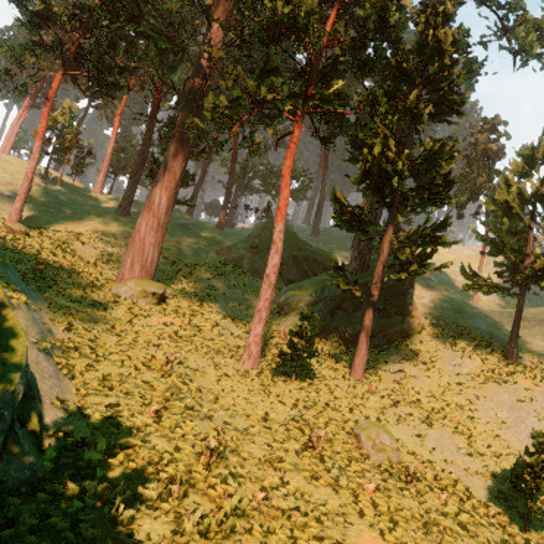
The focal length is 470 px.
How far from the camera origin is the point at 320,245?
4942cm

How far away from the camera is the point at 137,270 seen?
28.7 meters

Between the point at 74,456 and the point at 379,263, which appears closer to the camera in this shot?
the point at 74,456

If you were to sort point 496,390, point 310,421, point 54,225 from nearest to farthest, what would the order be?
point 310,421
point 496,390
point 54,225

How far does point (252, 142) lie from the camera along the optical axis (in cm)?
2433

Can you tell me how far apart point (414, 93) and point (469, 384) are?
17.2 meters

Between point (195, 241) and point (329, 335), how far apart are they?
738 inches

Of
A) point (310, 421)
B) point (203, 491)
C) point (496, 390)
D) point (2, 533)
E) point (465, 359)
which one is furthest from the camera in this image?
point (465, 359)

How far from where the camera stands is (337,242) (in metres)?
65.6

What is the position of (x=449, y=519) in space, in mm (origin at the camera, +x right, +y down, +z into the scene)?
(5873, 8010, 15571)

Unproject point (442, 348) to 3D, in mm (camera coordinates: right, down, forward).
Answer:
(12101, 5335, 32411)

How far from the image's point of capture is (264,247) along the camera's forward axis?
4009cm

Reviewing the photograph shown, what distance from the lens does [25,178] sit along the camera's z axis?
33.2 metres

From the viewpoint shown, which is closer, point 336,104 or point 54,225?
point 336,104

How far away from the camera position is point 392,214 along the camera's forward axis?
2677cm

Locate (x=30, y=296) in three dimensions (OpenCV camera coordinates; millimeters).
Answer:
(-9601, 856, 21095)

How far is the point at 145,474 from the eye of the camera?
13.3 meters

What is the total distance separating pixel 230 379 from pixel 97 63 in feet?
84.8

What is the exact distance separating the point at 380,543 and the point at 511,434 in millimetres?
13534

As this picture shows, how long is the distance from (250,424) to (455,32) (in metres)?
24.3

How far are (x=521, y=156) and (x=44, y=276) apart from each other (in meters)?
31.5

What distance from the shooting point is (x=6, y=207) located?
3725 centimetres

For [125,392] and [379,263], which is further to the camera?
[379,263]
